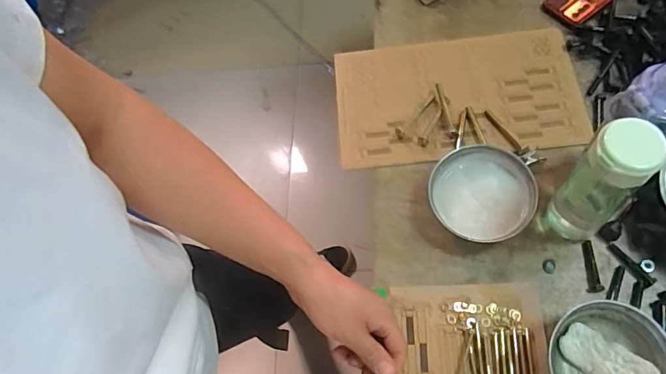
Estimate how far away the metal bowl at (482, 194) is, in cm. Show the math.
Edge pixels: (427, 194), (538, 194)
True size: about 15.8 cm
Size in pixels = 538 - 427 = 111 px
Focal length: about 460 px
Distance = focal length * true size / size in pixels = 460 * 15.8 / 111 = 65.5 cm
